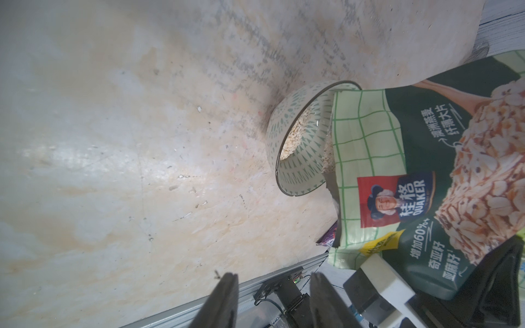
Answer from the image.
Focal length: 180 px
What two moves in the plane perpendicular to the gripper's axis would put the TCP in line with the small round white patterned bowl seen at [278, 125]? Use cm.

right by 0.9, then up by 5.2

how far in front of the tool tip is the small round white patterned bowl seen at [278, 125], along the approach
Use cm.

9.2

